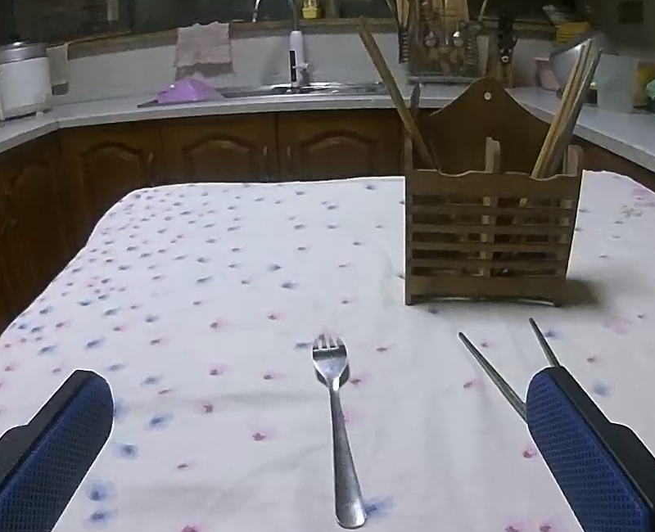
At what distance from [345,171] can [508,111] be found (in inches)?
41.67

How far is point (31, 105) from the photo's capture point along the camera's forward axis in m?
1.510

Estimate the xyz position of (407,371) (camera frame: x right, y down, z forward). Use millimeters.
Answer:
(55, 72, 340)

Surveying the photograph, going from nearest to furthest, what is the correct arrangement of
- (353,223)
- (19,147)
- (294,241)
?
(294,241) → (353,223) → (19,147)

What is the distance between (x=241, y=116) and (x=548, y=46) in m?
1.279

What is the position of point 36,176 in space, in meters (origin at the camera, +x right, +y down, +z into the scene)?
(-0.856, -0.252, 1.296)

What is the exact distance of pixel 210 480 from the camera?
250 millimetres

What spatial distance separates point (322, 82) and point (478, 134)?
1534 mm

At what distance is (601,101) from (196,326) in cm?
129.0

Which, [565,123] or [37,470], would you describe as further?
[565,123]

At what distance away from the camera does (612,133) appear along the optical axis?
0.885 metres

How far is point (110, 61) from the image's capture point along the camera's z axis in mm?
1818

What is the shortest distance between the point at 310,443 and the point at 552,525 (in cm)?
14.2

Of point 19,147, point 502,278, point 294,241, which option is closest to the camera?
point 502,278

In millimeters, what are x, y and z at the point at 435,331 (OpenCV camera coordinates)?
(83, 51, 382)

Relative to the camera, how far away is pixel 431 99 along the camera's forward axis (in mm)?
1368

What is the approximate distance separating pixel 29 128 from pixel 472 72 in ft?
4.966

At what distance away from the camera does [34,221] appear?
1.304 meters

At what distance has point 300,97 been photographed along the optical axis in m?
1.401

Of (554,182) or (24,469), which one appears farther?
(554,182)

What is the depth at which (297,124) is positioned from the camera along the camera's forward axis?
1397 mm

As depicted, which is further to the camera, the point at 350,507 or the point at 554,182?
the point at 554,182

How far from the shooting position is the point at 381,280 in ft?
1.513
